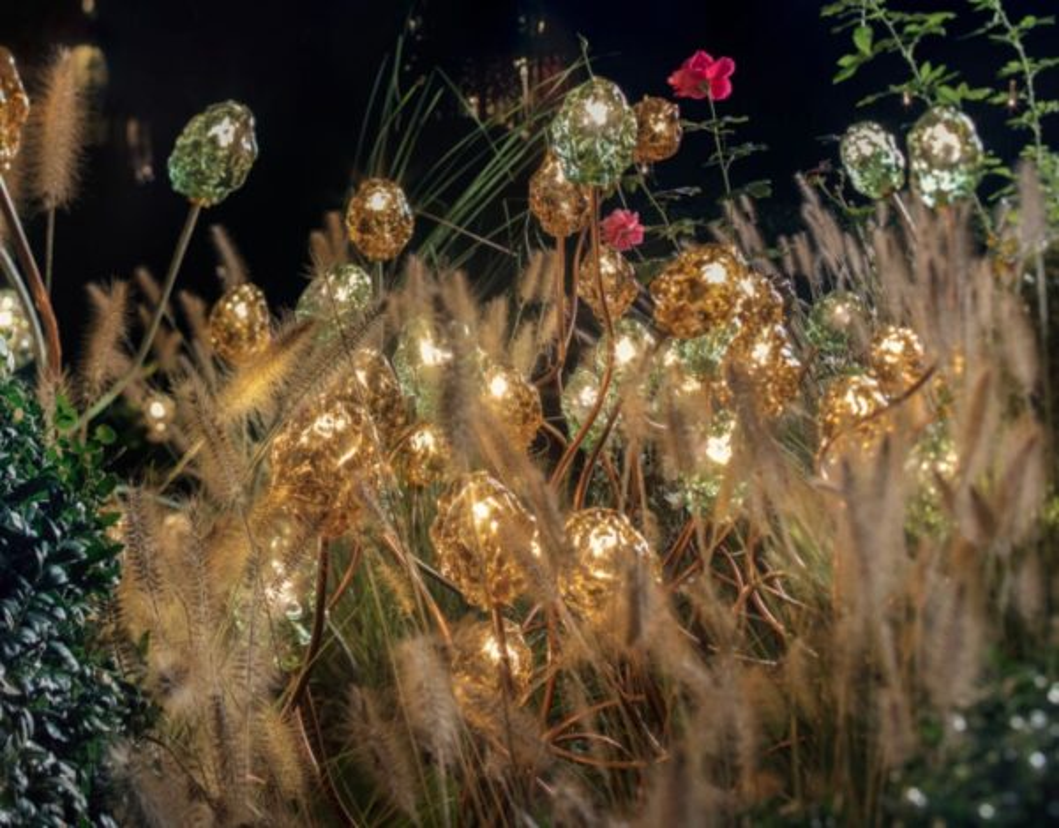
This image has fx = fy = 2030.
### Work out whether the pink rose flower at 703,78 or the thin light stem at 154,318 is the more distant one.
the pink rose flower

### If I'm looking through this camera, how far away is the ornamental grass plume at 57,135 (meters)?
1.46 m

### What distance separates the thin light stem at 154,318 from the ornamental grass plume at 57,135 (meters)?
0.15 m

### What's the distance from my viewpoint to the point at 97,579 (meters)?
1.25 m

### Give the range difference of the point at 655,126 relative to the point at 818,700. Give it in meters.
0.34 m

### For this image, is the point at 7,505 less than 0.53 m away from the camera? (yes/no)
no

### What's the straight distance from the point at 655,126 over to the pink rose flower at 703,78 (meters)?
0.67 m

